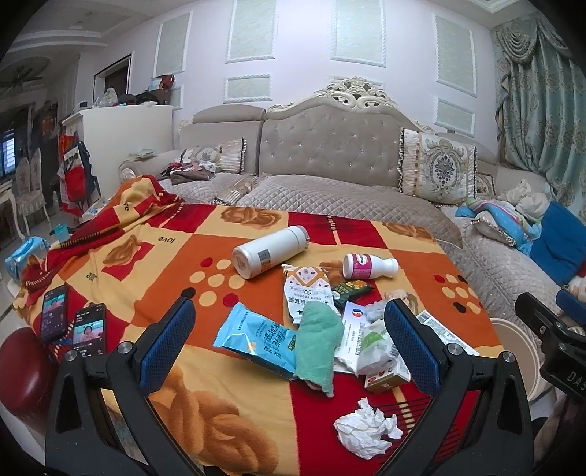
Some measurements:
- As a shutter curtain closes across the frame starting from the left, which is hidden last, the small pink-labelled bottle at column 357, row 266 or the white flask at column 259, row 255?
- the small pink-labelled bottle
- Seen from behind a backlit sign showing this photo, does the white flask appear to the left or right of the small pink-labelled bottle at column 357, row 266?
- right
